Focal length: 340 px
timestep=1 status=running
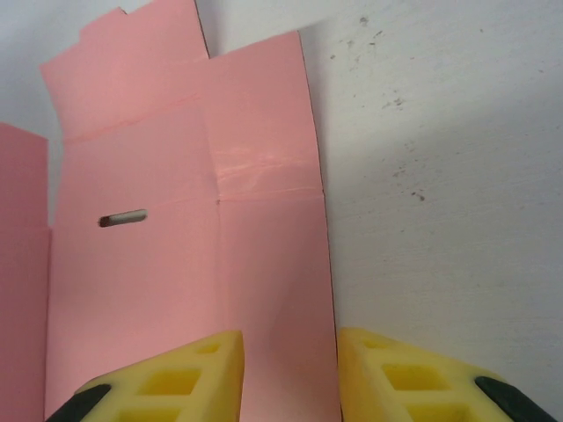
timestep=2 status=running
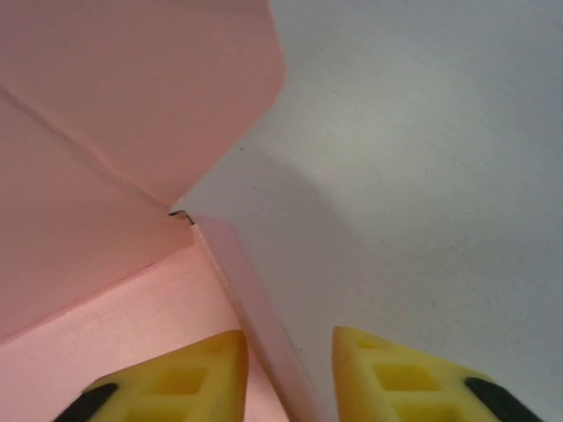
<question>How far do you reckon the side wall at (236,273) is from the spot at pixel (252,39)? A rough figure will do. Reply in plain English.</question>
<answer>My estimate is 0.08 m.</answer>
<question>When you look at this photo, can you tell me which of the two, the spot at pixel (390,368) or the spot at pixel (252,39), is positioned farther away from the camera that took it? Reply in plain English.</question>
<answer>My answer is the spot at pixel (252,39).</answer>
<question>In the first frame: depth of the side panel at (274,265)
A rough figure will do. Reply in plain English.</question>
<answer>0.10 m, roughly.</answer>
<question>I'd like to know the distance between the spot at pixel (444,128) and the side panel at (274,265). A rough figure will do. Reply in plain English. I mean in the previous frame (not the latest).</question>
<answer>approx 0.06 m</answer>
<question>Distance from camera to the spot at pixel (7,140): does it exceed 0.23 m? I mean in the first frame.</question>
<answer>nope</answer>
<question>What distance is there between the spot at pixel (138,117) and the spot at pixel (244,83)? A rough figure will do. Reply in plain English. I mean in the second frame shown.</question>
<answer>It's about 0.04 m.</answer>
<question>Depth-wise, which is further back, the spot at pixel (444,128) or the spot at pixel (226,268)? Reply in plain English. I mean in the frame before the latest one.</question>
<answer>It's the spot at pixel (226,268).</answer>
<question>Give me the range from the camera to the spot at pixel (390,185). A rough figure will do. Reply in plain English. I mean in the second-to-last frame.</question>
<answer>It's about 0.09 m away.</answer>
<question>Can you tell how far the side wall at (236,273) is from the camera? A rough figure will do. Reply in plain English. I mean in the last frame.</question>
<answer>The camera is 0.11 m from the side wall at (236,273).</answer>
